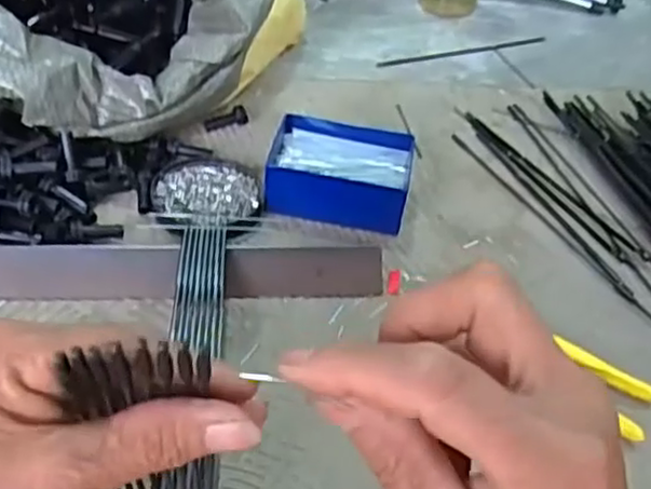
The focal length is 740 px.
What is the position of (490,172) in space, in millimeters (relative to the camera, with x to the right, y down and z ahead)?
(147, -64, 659)

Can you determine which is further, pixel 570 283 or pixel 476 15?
pixel 476 15

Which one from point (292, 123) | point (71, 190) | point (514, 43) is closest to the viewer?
point (71, 190)

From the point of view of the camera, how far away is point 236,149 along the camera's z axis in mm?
654

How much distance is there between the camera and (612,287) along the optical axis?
556mm

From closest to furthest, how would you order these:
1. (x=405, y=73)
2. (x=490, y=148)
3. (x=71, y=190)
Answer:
(x=71, y=190)
(x=490, y=148)
(x=405, y=73)

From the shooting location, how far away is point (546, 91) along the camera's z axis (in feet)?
2.58

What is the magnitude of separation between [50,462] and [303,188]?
0.39 meters

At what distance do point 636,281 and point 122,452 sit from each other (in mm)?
466

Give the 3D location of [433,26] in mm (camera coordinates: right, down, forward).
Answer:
(129, -260, 881)

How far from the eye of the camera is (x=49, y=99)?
0.54 meters

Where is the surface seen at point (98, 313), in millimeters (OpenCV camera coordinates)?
(-152, 46, 491)

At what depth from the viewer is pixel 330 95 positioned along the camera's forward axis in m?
0.73

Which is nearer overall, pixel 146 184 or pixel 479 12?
pixel 146 184

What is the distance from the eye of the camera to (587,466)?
172mm

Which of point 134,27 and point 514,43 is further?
point 514,43

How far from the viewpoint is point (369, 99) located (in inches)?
28.95

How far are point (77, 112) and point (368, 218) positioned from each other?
239mm

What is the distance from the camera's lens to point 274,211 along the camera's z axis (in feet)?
1.89

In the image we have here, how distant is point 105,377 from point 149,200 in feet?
1.20

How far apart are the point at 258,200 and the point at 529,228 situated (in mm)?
221

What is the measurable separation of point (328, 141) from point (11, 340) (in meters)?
0.43

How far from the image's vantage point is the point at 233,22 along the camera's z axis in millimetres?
579
